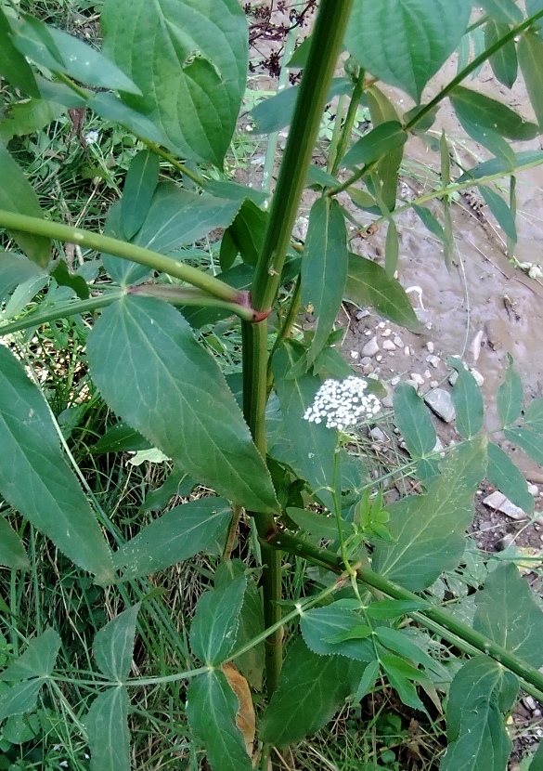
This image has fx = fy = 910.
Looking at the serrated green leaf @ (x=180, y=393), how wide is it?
around 4.1 centimetres
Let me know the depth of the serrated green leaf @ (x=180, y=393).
around 36.0 centimetres
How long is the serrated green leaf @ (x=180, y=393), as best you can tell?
around 10.3 centimetres
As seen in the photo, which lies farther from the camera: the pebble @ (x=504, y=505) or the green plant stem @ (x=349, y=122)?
the pebble
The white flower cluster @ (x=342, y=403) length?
around 3.3 centimetres
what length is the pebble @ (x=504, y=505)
around 3.8 centimetres
